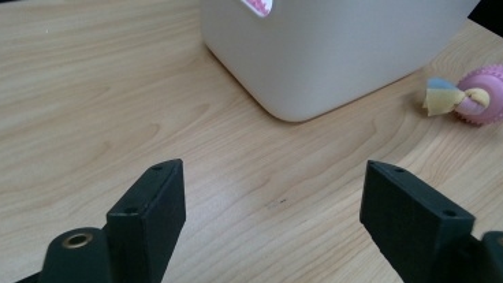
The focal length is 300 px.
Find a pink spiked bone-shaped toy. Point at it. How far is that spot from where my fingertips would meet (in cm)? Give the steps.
Where the fingertips would meet: pixel (270, 183), depth: about 11.4 cm
Pink spiked bone-shaped toy: pixel (492, 93), depth: about 27.2 cm
Ahead = object depth - fingertip depth = 27.2 - 11.4 = 15.8 cm
Right of the fingertips: about 21.9 cm
Down from the fingertips: about -7.3 cm
Straight-line distance = sqrt(ahead^2 + right^2 + down^2) = sqrt(15.8^2 + 21.9^2 + (-7.3)^2) = 28.0 cm
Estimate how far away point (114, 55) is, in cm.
29.8
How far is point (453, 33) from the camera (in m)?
0.31
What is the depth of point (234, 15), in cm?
23.9
